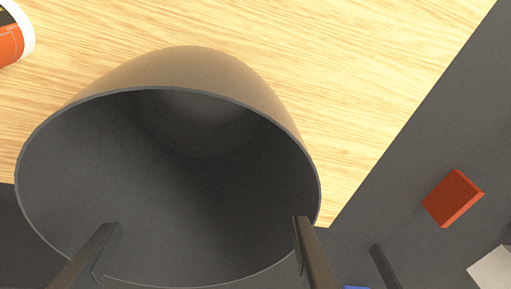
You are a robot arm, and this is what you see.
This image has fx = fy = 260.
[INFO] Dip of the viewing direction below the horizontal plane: 54°
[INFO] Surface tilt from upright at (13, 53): 0°
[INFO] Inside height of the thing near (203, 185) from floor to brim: 146 millimeters
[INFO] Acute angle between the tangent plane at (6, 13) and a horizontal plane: 90°
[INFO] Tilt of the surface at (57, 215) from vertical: 0°
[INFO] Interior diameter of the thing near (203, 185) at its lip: 176 millimeters
